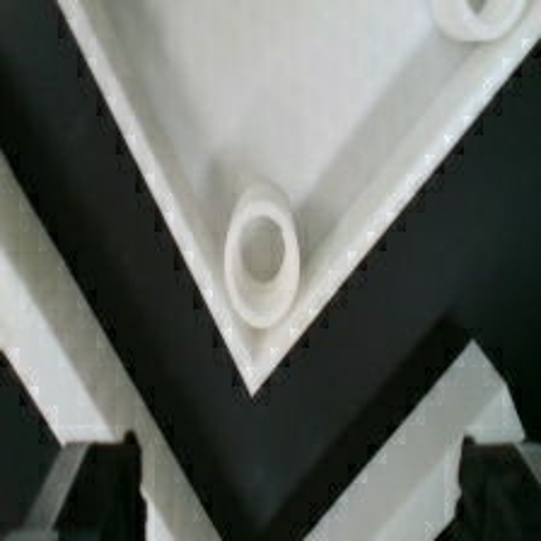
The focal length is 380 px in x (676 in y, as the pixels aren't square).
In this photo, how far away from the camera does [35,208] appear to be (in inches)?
7.06

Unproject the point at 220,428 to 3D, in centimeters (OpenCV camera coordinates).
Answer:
(-2.9, 4.9, 20.4)

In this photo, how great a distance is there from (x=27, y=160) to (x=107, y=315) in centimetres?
5.3

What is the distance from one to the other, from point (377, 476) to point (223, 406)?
0.08 meters

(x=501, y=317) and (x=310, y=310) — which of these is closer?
(x=310, y=310)

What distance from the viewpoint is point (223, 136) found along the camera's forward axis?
0.17 meters

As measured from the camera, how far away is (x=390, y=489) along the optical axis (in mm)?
190

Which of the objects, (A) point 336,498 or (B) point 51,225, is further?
(A) point 336,498

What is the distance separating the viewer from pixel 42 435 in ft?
0.68

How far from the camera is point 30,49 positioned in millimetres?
167

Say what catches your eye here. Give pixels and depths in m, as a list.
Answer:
- round socket (262, 254): 0.181 m

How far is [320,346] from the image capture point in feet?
0.65

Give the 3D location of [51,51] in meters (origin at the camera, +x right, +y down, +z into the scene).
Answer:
(-0.098, -0.053, 0.168)

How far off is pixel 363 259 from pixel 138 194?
0.11 m

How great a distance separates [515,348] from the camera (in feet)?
0.66

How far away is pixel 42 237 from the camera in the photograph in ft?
0.58

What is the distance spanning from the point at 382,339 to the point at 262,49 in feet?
0.33

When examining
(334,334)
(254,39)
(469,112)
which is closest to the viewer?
(469,112)
